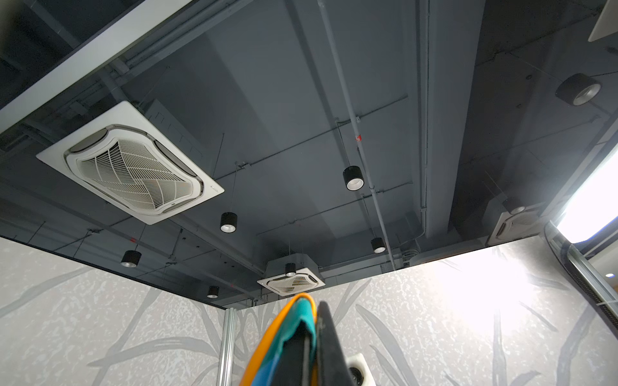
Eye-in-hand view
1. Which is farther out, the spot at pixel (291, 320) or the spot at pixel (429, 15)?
The spot at pixel (429, 15)
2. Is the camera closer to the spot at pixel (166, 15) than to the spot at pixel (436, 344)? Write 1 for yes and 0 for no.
0
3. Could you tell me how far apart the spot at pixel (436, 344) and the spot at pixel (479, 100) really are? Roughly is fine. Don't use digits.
One hundred fifteen inches
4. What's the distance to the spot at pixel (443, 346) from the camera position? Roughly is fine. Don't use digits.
Twenty-two inches
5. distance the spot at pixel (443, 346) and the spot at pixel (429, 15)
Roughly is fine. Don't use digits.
Seventy-three inches
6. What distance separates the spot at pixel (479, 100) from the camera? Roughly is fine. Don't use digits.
One hundred inches
